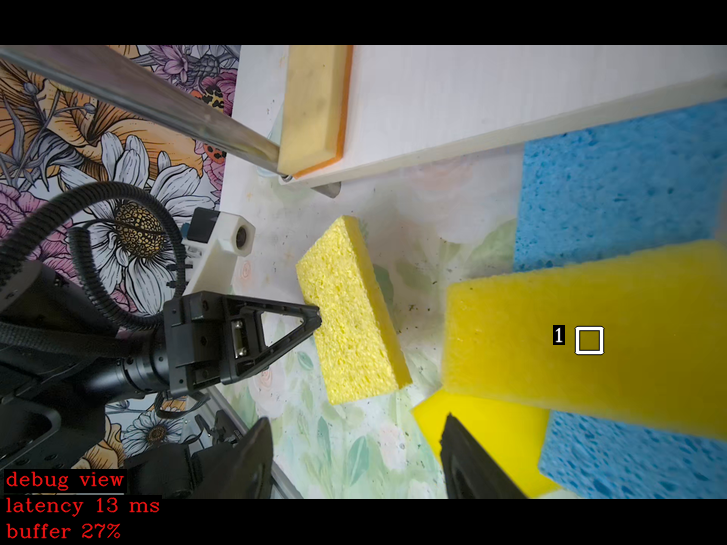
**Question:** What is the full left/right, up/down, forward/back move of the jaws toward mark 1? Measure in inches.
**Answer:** 4.2 in to the right, 0.5 in up and 1.2 in forward

